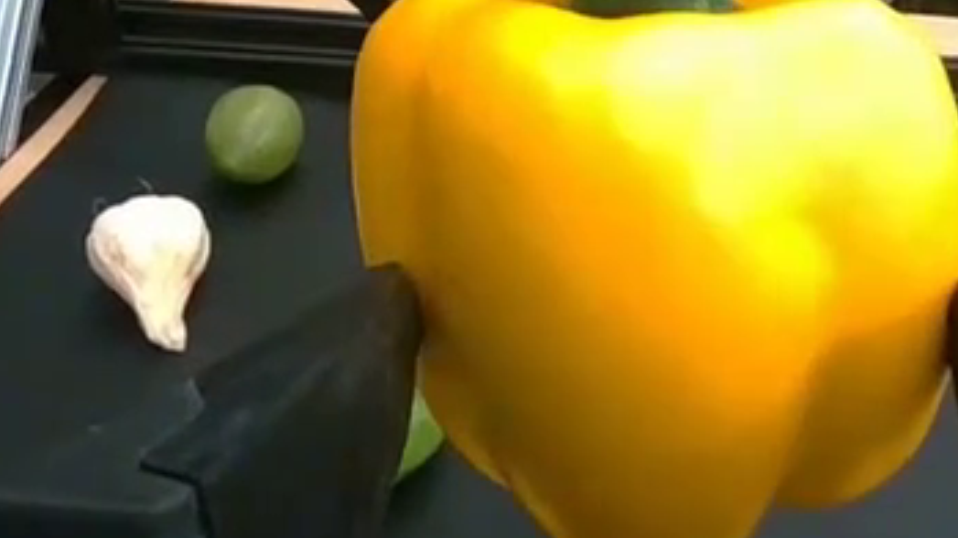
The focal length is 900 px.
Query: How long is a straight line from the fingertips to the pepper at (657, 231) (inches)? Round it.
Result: 1 in
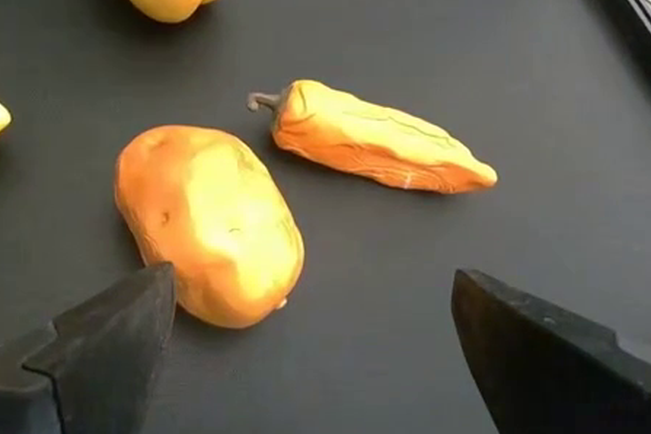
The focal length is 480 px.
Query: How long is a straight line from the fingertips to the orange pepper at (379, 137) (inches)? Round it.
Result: 6 in
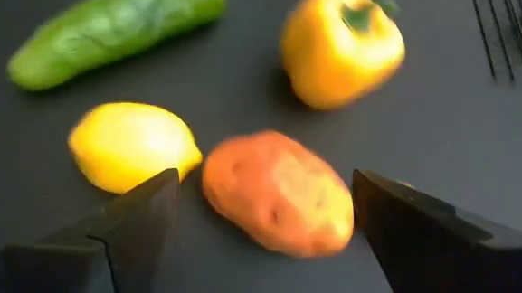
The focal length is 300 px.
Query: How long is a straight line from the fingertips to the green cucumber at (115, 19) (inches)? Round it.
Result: 6 in
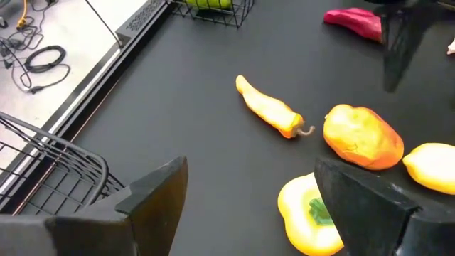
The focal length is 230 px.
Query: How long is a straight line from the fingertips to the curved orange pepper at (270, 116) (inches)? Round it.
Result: 8 in
